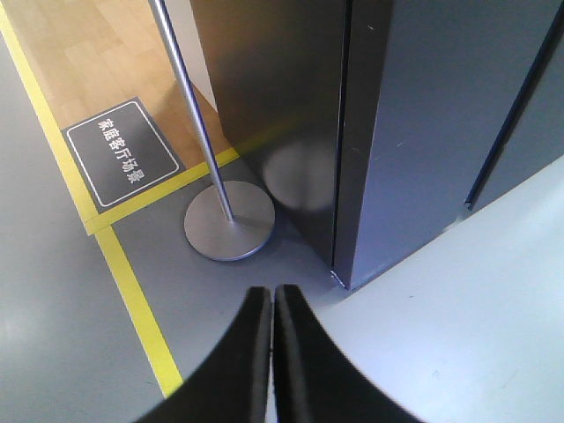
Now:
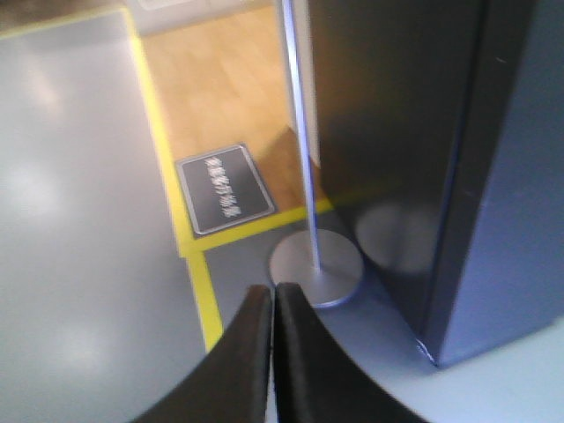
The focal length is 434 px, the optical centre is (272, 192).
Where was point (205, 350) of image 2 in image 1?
[134, 327]
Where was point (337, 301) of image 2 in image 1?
[254, 250]
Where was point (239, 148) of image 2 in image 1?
[132, 104]
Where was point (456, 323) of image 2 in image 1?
[360, 257]
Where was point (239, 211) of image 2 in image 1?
[142, 175]
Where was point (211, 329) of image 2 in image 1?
[135, 302]
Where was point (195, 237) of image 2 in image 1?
[100, 210]
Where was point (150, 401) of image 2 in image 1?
[85, 384]
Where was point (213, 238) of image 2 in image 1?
[120, 208]
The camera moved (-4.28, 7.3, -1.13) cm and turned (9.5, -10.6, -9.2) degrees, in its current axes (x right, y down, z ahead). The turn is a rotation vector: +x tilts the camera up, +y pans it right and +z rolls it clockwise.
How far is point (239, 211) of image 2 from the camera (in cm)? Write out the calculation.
Same point in image 1: (142, 175)
Lens distortion: small
Without the rotation = (142, 175) rotated by (-9.5, 10.6, 9.2) degrees = (224, 233)
Parallax in y = 233 - 211 = 22 px
Pixels from centre = 233 - 192 = 41 px
Depth = (focal length · move down - pixels from centre · move ahead) / parallax = (434 · 7.3 - 41 · (-1.13)) / 22 = (3168.2 - (-46.33)) / 22 = 3214.53 / 22 = 146.1 cm
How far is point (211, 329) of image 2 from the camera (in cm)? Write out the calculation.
Same point in image 1: (135, 302)
Lens distortion: small
Without the rotation = (135, 302) rotated by (-9.5, 10.6, 9.2) degrees = (193, 358)
Parallax in y = 358 - 329 = 29 px
Pixels from centre = 358 - 192 = 166 px
Depth = (focal length · move down - pixels from centre · move ahead) / parallax = (434 · 7.3 - 166 · (-1.13)) / 29 = (3168.2 - (-187.58)) / 29 = 3355.78 / 29 = 115.7 cm
